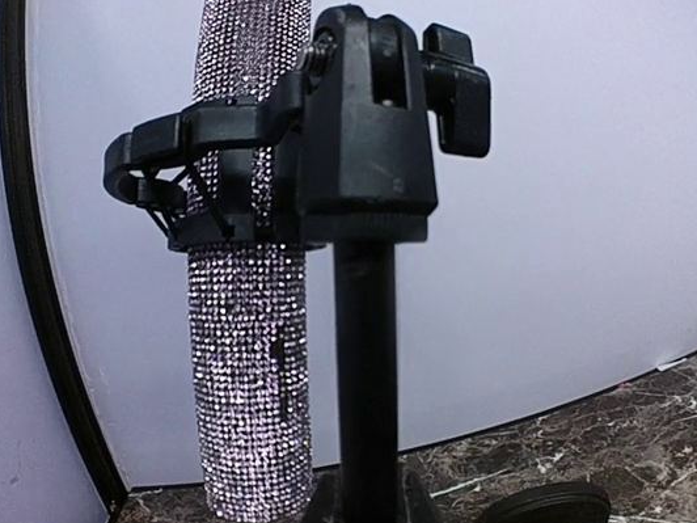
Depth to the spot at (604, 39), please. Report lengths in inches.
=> approx. 19.6in
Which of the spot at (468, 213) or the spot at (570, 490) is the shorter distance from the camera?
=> the spot at (570, 490)
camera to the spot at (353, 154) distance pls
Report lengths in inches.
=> approx. 2.4in
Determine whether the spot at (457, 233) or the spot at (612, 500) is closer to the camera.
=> the spot at (612, 500)
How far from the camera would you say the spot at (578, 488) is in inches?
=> approx. 10.4in
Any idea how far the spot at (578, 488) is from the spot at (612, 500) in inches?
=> approx. 5.8in
